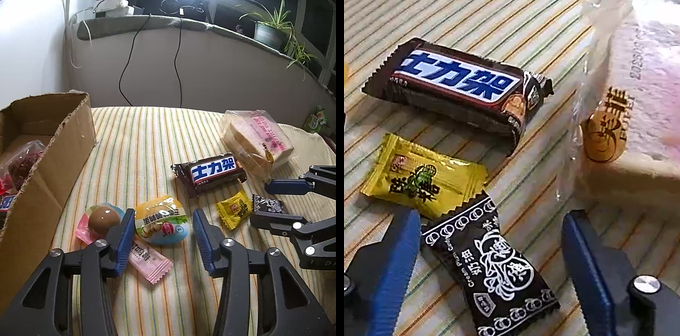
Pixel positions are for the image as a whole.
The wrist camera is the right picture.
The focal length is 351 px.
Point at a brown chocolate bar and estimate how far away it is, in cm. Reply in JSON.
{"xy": [460, 90], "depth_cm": 13.8}
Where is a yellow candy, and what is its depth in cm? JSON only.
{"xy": [423, 180], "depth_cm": 12.9}
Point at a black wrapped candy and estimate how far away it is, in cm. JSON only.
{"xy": [491, 277], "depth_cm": 10.7}
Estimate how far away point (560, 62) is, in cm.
16.9
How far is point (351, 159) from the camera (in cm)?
14.5
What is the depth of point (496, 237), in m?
0.116
